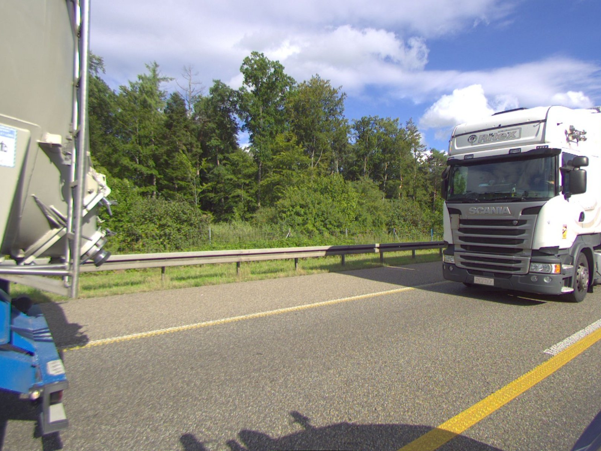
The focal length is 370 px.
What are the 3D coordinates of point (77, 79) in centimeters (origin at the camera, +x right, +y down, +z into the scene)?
(-141, -89, 241)

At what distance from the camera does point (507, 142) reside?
694cm

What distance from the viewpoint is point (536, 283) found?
6.50m

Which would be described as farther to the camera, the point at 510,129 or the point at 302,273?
the point at 302,273

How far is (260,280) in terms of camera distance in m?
9.45

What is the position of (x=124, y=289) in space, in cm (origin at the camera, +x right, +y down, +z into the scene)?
(-370, 131, 804)

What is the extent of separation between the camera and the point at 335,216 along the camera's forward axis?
2314 centimetres

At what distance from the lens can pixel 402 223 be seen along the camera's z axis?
1020 inches

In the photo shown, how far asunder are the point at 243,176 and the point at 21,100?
57.7m

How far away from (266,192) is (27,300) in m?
53.6

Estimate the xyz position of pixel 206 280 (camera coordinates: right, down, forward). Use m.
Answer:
(-2.27, 1.29, 9.16)

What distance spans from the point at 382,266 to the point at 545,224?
6.33 metres

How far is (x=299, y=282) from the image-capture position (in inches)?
359

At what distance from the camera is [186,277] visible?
33.9ft

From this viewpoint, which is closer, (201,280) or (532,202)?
(532,202)

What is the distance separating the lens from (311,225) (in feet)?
72.3

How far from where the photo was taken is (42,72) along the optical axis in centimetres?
213

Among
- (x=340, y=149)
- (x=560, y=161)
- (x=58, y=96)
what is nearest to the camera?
(x=58, y=96)

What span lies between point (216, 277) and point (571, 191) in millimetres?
8049

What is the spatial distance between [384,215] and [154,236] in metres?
14.8

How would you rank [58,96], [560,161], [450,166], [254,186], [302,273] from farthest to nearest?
1. [254,186]
2. [302,273]
3. [450,166]
4. [560,161]
5. [58,96]

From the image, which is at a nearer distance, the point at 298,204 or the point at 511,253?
the point at 511,253

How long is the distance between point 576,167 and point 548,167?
47.6 inches
